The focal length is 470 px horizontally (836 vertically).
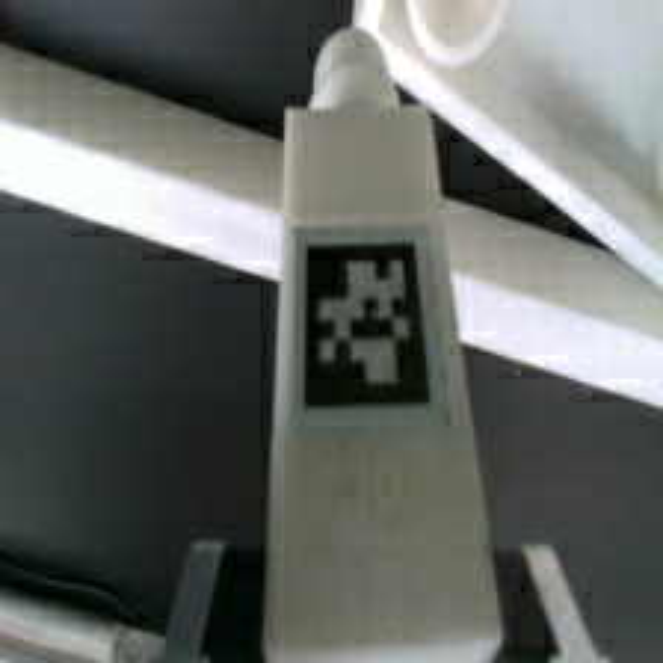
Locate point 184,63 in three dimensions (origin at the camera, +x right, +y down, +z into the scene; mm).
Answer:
(-63, -61, 195)

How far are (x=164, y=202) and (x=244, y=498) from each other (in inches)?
6.13

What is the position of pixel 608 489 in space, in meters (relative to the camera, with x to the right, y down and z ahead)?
(0.160, 0.054, 0.276)

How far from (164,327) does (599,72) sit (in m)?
0.217

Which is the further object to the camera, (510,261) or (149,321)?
(149,321)

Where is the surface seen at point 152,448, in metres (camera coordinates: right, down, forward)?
(-0.117, 0.044, 0.299)

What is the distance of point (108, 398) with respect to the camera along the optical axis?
28.3cm

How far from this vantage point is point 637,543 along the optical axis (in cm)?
29.4

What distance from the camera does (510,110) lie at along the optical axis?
17.5 centimetres

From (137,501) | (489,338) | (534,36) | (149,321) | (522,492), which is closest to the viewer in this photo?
(534,36)

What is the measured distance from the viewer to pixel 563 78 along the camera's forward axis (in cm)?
18.2

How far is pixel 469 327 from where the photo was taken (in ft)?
0.647

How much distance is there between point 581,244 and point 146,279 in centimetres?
21.2

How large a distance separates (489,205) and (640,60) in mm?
62

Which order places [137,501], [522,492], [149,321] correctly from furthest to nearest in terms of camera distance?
1. [137,501]
2. [522,492]
3. [149,321]

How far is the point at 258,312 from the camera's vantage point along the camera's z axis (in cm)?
24.6

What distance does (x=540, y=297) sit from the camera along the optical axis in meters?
0.190

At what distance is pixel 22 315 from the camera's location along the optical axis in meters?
0.262

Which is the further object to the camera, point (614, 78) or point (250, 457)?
point (250, 457)

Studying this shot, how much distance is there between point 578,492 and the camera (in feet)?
0.918

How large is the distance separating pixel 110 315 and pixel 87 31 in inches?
3.65

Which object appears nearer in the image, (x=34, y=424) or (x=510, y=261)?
(x=510, y=261)

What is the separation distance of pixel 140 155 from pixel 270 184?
0.051 metres
